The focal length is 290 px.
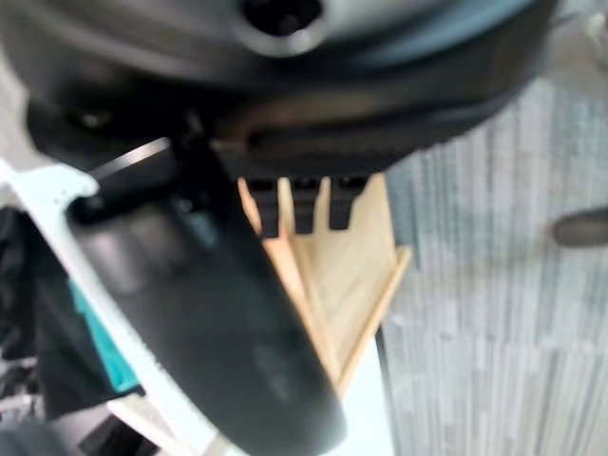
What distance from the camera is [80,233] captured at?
0.068 m

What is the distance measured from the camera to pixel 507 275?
58.6cm

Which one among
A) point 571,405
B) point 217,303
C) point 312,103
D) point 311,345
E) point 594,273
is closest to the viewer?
point 312,103

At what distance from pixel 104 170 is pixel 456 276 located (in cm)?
70.5

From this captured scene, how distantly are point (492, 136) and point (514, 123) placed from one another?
1.34 inches

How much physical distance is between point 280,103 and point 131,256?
0.053 meters

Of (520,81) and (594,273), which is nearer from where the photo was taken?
(520,81)

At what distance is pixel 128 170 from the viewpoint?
6.5 cm

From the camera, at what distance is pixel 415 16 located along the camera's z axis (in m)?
0.039

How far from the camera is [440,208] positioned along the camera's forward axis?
1.960 feet

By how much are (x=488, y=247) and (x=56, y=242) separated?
677mm

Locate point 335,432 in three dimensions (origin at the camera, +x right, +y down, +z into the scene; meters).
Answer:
(0.013, 0.079, 0.116)

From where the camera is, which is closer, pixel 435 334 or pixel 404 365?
pixel 435 334

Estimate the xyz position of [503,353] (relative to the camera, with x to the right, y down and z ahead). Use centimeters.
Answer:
(46.6, 26.9, 66.2)

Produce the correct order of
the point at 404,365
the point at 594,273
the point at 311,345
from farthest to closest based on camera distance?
the point at 404,365 → the point at 594,273 → the point at 311,345

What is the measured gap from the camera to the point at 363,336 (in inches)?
17.72

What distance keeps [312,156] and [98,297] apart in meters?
0.279

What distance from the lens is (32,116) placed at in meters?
0.063

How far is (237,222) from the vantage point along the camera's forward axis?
82 millimetres

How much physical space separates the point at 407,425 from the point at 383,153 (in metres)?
1.113

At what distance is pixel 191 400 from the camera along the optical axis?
0.095 metres

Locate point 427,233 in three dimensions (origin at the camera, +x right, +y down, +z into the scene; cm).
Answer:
(27.5, -1.0, 63.3)

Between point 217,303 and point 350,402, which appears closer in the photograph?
point 217,303
